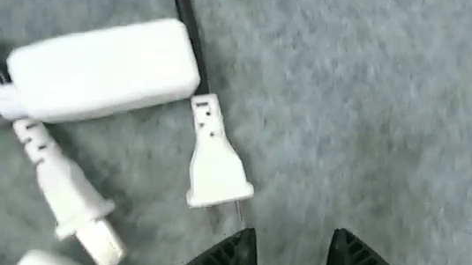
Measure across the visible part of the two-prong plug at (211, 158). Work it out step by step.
Actual size: about 4.1 cm
Edge pixels: (199, 95), (221, 202)
Apparent size = sqrt((221 - 199)^2 + (202 - 95)^2) = 109 px
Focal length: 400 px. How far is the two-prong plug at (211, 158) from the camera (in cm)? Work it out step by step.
Depth = focal length * actual size / apparent size = 400 * 4.1 / 109 = 15.0 cm
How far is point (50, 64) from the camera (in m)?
0.114
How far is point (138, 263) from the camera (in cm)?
15.0
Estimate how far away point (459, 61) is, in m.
0.200
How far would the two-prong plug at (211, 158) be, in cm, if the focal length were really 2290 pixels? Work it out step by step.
Depth = focal length * actual size / apparent size = 2290 * 4.1 / 109 = 86.1 cm
